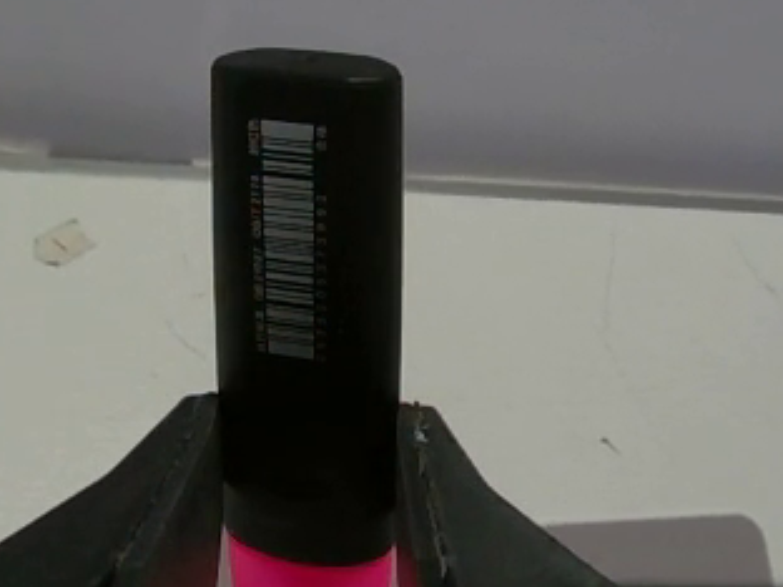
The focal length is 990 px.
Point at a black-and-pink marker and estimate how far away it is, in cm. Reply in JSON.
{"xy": [307, 144], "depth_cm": 11.6}
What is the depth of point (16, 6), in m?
0.467
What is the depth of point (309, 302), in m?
0.124
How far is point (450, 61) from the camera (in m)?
0.533
